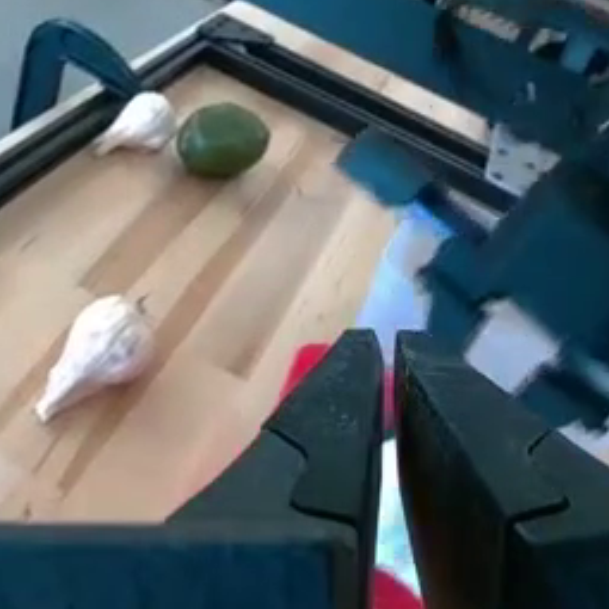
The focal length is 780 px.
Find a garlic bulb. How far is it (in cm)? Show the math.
Position in the image: (108, 347)
Edge pixels: (72, 327), (102, 387)
Apparent size = √((102 − 72)² + (387 − 327)²) = 67 px
Real size ≈ 3.3 cm
Depth = focal length × real size ÷ apparent size = 780 × 3.3 ÷ 67 = 38.4 cm
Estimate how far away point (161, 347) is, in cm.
43.2
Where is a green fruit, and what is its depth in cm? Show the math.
Position in the image: (225, 134)
Edge pixels: (177, 140), (268, 140)
Apparent size = 268 − 177 = 91 px
Real size ≈ 6.7 cm
Depth = focal length × real size ÷ apparent size = 780 × 6.7 ÷ 91 = 57.4 cm
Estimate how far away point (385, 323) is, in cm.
47.3
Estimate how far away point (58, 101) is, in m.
0.627
